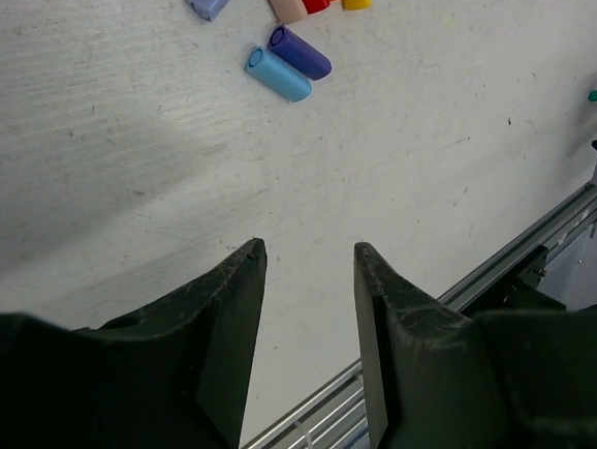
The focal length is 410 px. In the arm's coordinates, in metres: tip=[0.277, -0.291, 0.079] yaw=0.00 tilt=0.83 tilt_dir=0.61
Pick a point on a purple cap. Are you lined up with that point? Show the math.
Purple cap: at (285, 45)
Spot straight below the gripper: (221, 196)
Error right in the image ≈ 0.033 m
Error up in the image ≈ 0.066 m
Image right, in the arm's axes = (cos(yaw), sin(yaw)) = (cos(0.00), sin(0.00)) = (1.000, 0.000)
Image up, in the arm's axes = (-sin(yaw), cos(yaw)) = (0.000, 1.000)
Move = error right * image right + error up * image up = 0.033 * (1.000, 0.000) + 0.066 * (0.000, 1.000) = (0.033, 0.066) m
New position = tip + move = (0.277, -0.291) + (0.033, 0.066) = (0.310, -0.225) m
Length of the move = sqrt(0.033^2 + 0.066^2) = 0.074 m
Lined up (within 0.02 m)? 0.074 >= 0.02, so no
